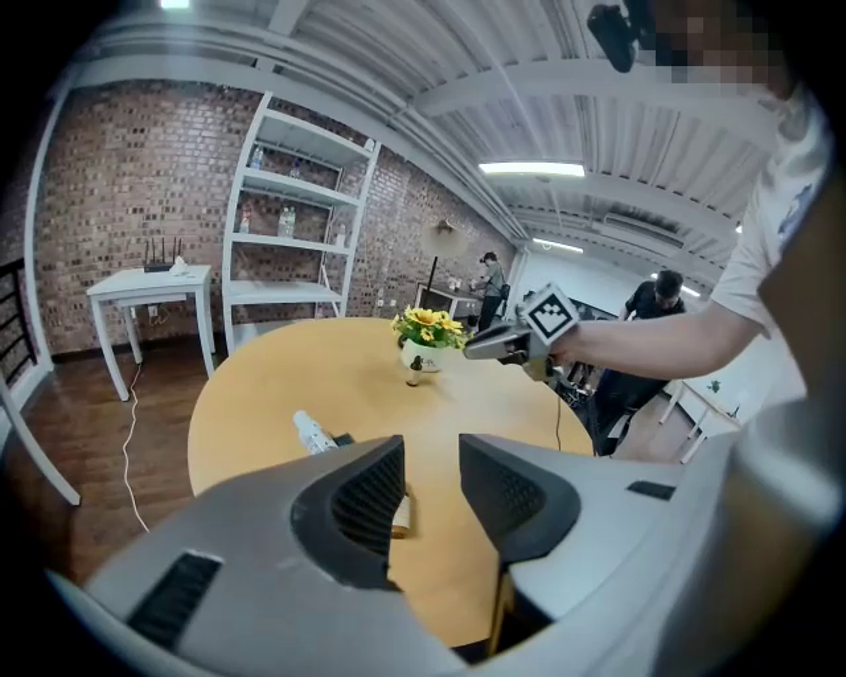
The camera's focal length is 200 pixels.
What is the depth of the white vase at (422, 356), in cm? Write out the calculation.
True span ≈ 12.5 cm
Edge pixels: (401, 351), (441, 362)
Span in pixels = √((441 - 401)² + (362 - 351)²) = 41 px
Depth = focal length × true span / span in pixels = 200 × 12.5 / 41 = 61.0 cm
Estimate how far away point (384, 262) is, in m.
2.652
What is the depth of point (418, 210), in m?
2.713
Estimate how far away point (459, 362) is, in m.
0.708
